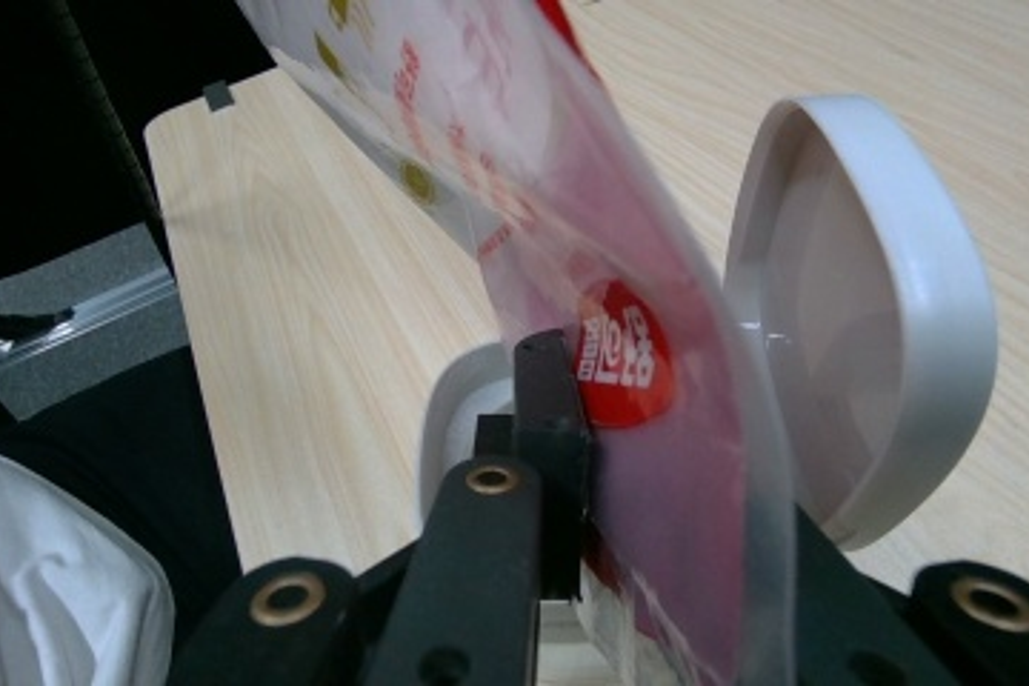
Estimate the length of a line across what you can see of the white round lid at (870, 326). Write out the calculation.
True size ≈ 6.9 cm
Endpoints: (792, 101), (928, 493)
Size in pixels = √((928 − 792)² + (493 − 101)²) = 415 px
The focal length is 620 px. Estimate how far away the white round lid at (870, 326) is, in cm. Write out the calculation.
Depth = focal length × true size ÷ size in pixels = 620 × 6.9 ÷ 415 = 10.3 cm
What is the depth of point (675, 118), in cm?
40.5
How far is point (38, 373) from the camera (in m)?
1.211
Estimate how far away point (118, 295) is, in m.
1.307
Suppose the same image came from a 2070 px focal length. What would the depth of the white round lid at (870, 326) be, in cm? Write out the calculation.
Depth = focal length × true size ÷ size in pixels = 2070 × 6.9 ÷ 415 = 34.4 cm
